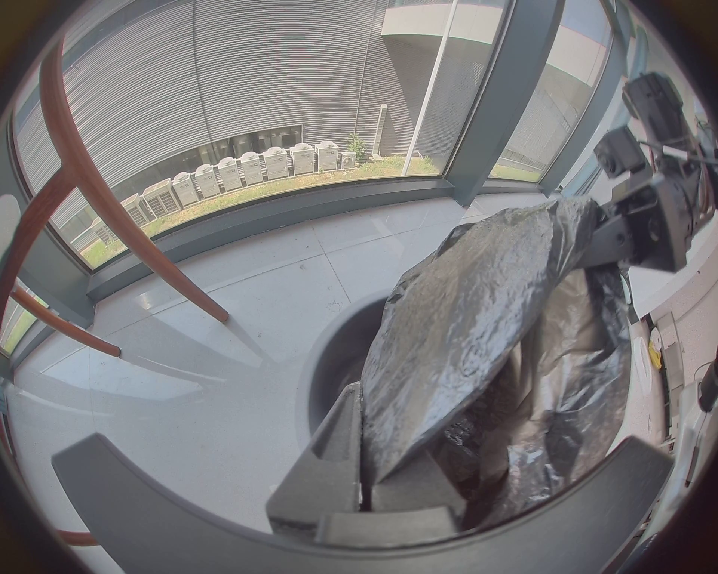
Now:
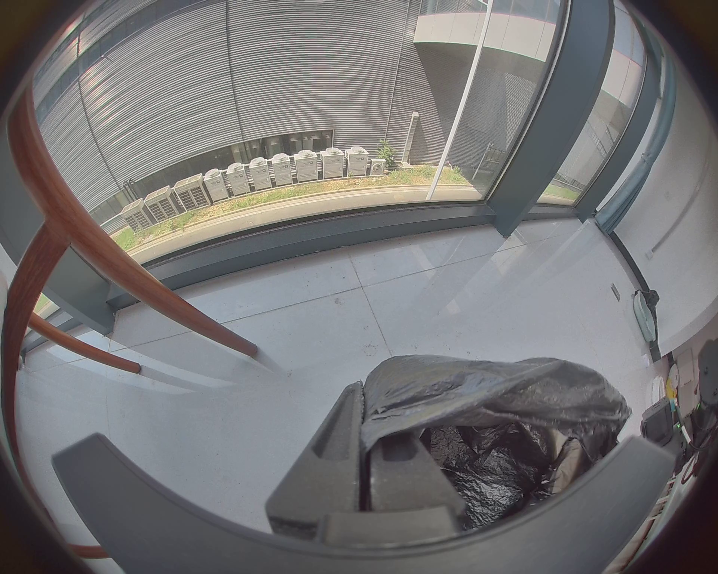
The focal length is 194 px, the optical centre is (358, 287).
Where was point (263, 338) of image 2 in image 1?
[234, 305]
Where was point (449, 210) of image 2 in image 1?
[407, 184]
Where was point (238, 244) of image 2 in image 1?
[208, 225]
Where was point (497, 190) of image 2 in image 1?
[454, 165]
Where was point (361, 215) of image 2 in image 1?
[322, 191]
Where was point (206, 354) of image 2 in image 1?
[181, 326]
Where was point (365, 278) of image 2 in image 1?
[327, 246]
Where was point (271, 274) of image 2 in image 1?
[240, 249]
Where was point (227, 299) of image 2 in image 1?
[200, 275]
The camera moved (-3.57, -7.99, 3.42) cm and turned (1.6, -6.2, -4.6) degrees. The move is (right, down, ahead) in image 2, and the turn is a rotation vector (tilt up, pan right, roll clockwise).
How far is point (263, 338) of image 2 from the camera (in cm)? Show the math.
In image 1: (234, 305)
Lens distortion: too large to triangulate
Depth ≈ 39.3 cm
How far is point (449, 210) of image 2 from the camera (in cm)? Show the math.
In image 1: (407, 184)
Lens distortion: too large to triangulate
Depth ≈ 63.0 cm
